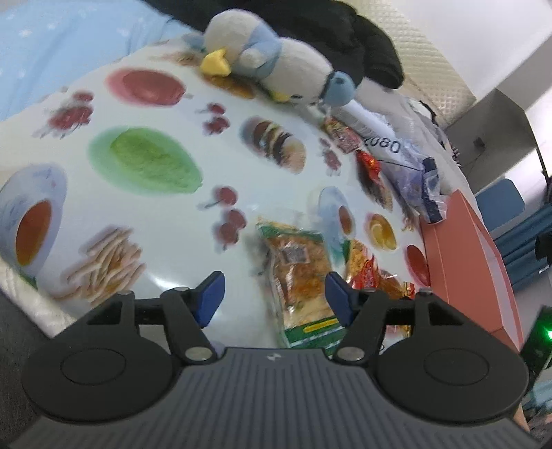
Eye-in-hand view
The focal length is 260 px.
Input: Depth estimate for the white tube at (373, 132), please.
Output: ~0.520 metres
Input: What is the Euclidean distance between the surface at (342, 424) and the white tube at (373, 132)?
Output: ~0.570 metres
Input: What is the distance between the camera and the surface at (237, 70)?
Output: ~0.344 metres
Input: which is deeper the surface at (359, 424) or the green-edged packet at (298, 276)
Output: the green-edged packet at (298, 276)
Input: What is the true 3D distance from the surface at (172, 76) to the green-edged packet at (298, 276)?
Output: ~0.293 metres
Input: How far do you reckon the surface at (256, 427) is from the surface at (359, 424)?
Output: ~0.020 metres
